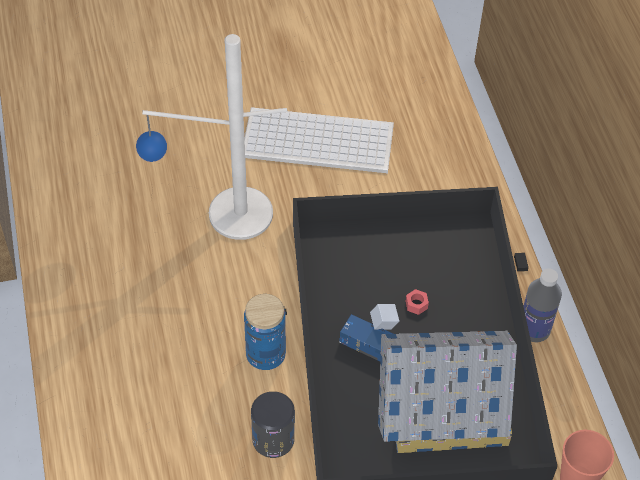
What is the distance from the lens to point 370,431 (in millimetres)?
2273

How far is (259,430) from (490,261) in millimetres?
607

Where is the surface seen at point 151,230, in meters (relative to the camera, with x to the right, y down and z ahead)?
(-0.330, -0.019, 2.528)

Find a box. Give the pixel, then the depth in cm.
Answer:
(446, 385), 213.6 cm

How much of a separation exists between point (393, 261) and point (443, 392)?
415mm

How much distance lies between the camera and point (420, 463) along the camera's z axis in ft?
7.34

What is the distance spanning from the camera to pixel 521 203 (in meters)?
3.40

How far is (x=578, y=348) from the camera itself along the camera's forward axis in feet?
10.29

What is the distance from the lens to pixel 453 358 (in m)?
2.12

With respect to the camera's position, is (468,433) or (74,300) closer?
(468,433)

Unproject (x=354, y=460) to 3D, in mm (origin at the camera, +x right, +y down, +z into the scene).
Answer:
(60, 382, 2239)

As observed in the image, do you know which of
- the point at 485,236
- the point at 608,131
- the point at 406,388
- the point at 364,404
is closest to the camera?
the point at 406,388

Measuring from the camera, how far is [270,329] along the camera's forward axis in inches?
88.10

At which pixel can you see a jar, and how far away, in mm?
(265, 331), 2237 mm

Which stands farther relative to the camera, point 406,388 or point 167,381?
point 167,381

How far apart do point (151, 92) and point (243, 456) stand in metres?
0.88

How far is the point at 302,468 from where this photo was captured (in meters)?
2.23

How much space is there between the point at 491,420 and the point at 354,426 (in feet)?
0.83

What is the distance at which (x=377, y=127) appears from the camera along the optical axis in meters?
2.67
